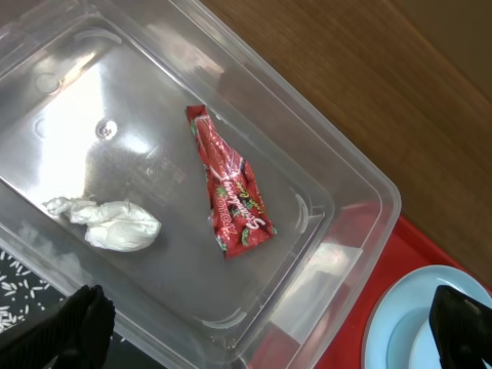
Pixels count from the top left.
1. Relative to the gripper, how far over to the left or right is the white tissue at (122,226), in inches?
Left: 4 in.
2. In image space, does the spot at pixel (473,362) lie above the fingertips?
No.
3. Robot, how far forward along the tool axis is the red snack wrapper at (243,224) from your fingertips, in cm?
18 cm.
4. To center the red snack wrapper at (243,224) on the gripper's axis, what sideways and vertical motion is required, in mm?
Left: 26 mm, down: 90 mm.
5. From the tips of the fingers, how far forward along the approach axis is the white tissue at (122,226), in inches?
5 in.
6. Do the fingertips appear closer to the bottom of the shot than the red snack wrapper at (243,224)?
Yes.
